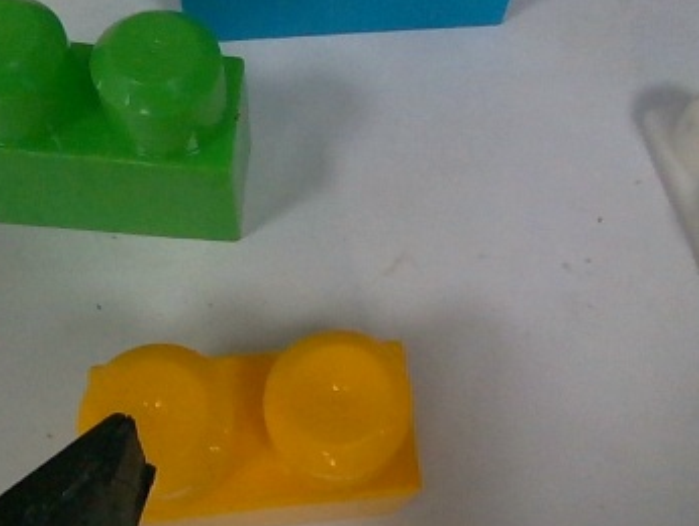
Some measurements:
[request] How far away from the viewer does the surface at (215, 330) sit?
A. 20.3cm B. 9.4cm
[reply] A.
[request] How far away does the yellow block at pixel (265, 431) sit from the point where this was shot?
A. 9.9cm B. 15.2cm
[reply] B.
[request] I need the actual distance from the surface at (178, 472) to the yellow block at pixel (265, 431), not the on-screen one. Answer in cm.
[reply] 2.2cm
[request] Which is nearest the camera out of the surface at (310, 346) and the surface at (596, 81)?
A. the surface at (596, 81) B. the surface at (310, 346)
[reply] B.
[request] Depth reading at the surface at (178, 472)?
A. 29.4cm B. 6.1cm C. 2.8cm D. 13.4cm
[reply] D.
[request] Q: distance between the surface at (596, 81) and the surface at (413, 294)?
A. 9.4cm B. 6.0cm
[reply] A.
